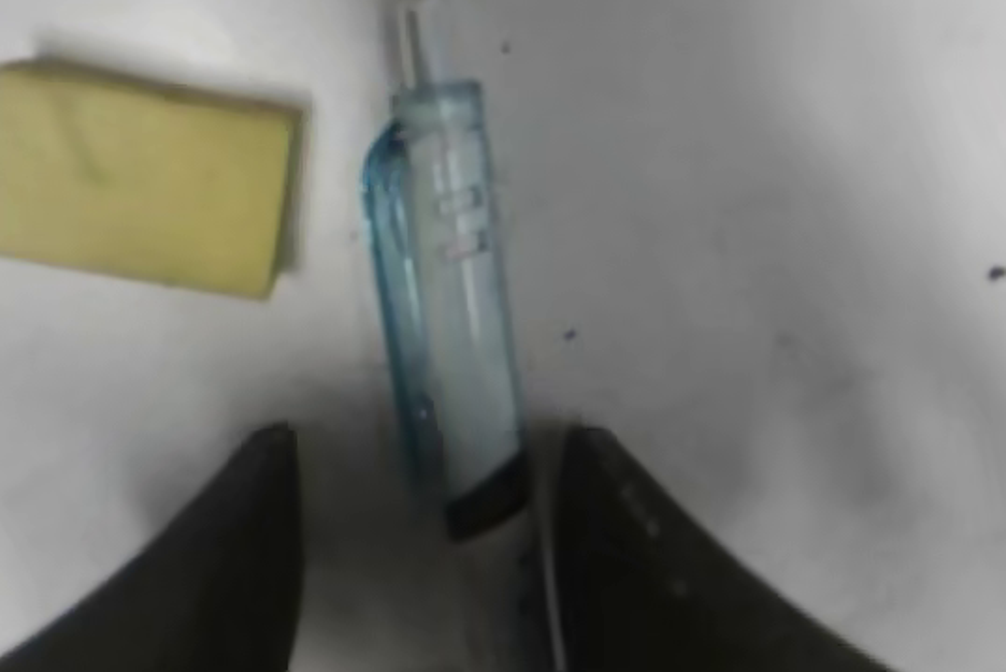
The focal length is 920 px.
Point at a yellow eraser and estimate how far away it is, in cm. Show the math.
Pixel: (131, 178)
Opposite edges: (116, 273), (148, 85)
Size in pixels = √((148 − 116)² + (273 − 85)²) = 191 px
True size ≈ 2.2 cm
Distance = focal length × true size ÷ size in pixels = 920 × 2.2 ÷ 191 = 10.6 cm
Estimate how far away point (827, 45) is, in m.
0.110
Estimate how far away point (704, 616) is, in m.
0.076
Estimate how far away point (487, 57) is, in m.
0.110
